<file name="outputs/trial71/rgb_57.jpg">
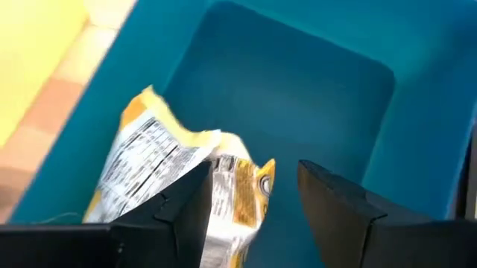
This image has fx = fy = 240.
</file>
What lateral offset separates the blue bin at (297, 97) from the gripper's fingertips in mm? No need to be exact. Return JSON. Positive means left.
{"left_mm": -37}

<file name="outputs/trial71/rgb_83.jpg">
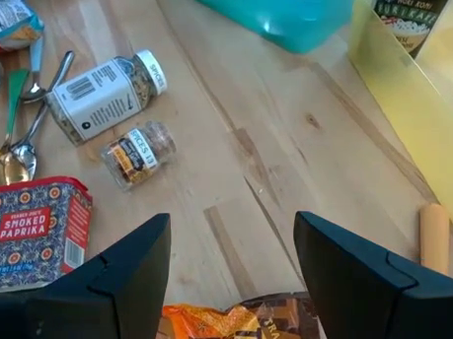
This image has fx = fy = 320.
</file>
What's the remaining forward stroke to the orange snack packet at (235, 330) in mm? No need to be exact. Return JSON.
{"value_mm": 62}

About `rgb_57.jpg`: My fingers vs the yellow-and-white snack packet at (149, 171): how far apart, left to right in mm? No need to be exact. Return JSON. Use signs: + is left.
{"left_mm": 60}

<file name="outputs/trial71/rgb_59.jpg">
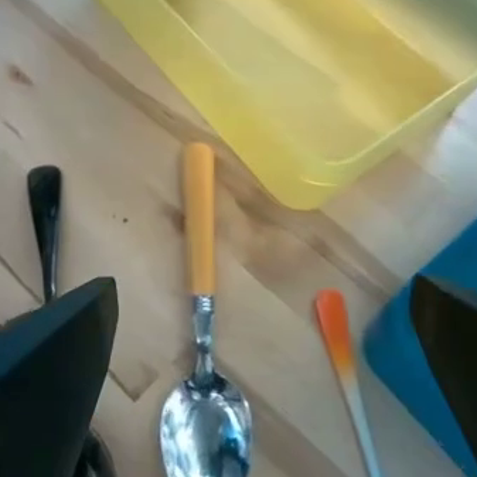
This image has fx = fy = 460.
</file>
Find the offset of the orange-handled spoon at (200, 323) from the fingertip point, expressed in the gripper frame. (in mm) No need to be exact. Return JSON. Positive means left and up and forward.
{"left_mm": 27, "up_mm": -73, "forward_mm": 104}

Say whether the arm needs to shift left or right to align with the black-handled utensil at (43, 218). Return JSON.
{"value": "left"}

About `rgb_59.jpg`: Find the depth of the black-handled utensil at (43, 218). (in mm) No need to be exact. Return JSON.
{"value_mm": 250}

